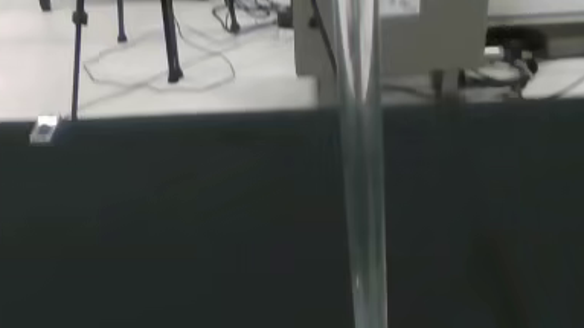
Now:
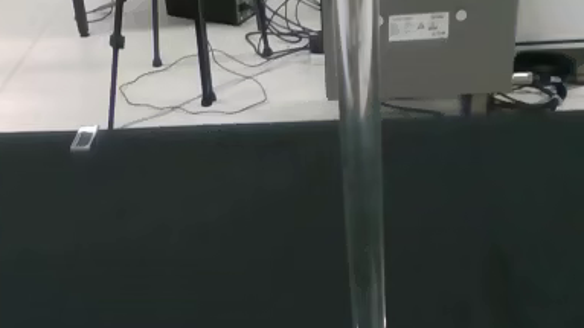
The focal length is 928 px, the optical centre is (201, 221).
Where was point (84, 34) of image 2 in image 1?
[46, 8]
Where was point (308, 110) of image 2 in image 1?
[279, 88]
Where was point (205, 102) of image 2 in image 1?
[171, 79]
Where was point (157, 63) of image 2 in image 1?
[122, 38]
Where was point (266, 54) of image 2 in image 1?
[233, 29]
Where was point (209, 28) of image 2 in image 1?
[175, 1]
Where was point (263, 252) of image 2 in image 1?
[239, 254]
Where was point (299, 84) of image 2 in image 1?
[268, 60]
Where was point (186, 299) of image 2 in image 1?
[157, 308]
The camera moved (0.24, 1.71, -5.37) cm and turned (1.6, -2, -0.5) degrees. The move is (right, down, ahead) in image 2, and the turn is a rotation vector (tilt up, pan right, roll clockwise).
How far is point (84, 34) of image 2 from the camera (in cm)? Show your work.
In image 1: (46, 8)
Lens distortion: small
Without the rotation = (46, 8) rotated by (-1.6, 2, 0.5) degrees = (82, 35)
Parallax in x = 82 - 84 = -2 px, too small to triangulate
Depth by eye ≈ 321.9 cm
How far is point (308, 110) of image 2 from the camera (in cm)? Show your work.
In image 1: (279, 88)
Lens distortion: small
Without the rotation = (279, 88) rotated by (-1.6, 2, 0.5) degrees = (312, 115)
Parallax in y = 115 - 110 = 5 px, too small to triangulate
Depth by eye ≈ 254.6 cm
